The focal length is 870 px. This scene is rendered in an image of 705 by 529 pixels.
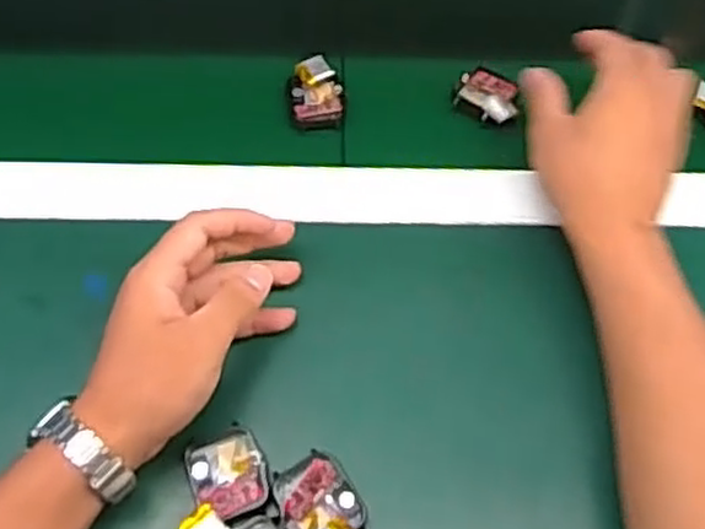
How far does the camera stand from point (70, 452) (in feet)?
1.33

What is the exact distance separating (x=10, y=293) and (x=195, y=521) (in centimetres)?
17.6

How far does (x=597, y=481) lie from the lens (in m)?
0.46

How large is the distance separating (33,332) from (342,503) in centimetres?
20.1

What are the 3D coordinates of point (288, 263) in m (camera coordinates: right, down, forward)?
(-0.037, -0.002, 0.500)

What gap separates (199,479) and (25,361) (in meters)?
0.13

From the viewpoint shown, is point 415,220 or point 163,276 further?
point 415,220

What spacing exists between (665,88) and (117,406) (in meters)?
0.35

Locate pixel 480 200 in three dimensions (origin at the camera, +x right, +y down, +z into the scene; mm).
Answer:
(79, -40, 534)

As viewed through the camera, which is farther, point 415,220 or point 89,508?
point 415,220

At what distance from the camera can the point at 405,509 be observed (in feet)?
1.50

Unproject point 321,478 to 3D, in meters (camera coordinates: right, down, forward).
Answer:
(-0.016, 0.105, 0.447)

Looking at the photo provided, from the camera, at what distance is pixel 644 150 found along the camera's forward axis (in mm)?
468

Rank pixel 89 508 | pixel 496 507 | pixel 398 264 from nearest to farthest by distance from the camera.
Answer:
1. pixel 89 508
2. pixel 496 507
3. pixel 398 264

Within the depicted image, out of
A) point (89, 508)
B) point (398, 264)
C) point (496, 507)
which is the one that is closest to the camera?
point (89, 508)

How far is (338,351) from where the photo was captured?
0.49 m

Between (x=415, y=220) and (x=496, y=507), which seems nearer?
(x=496, y=507)

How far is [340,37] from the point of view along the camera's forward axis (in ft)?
4.83

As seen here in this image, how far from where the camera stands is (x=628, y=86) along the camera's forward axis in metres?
0.48

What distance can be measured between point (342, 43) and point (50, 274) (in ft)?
3.47

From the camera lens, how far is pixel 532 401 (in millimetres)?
476

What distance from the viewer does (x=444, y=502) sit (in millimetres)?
460

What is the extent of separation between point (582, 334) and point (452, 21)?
114.6cm
